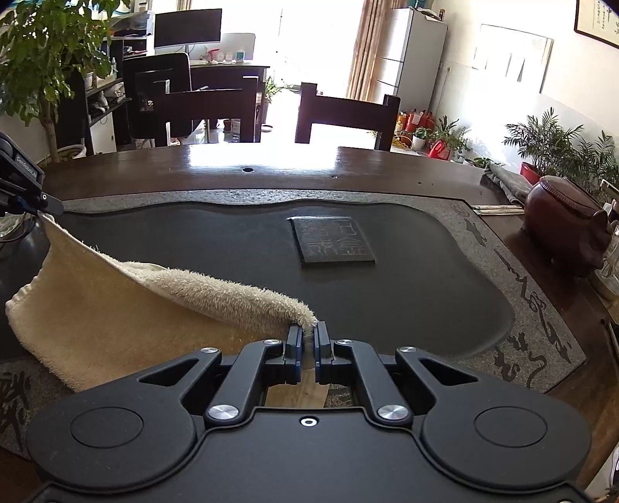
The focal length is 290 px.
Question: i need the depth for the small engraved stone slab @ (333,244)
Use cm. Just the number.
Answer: 35.8

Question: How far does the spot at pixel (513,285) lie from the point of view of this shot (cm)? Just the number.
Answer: 34.7

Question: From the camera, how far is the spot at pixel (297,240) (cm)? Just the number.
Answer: 35.8

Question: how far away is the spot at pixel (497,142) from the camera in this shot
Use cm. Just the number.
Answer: 221.7

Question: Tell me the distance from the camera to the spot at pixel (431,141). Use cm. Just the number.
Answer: 282.5

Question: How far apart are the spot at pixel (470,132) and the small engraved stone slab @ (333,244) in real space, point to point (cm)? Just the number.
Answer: 307.8

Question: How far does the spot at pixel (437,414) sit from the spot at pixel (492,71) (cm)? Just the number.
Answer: 330.9

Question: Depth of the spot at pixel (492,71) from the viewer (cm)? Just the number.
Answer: 202.9

